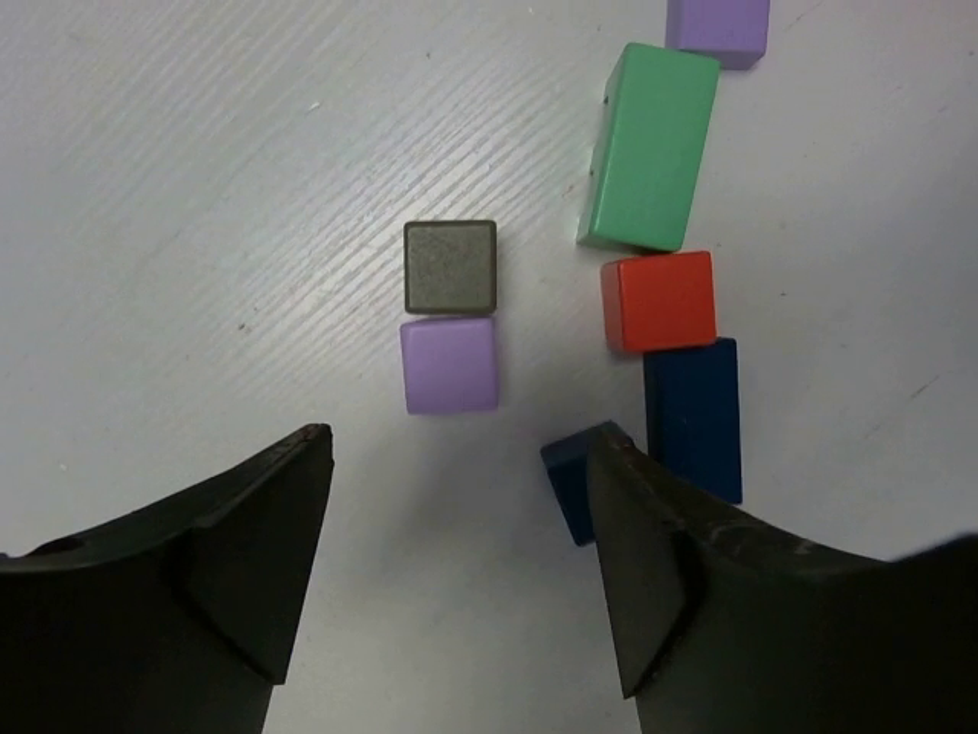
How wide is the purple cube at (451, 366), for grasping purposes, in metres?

0.030 metres.

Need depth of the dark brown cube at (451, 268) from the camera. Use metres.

0.189 metres.

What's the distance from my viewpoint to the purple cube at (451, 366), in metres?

0.193 metres.

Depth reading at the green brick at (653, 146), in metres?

0.183 metres.

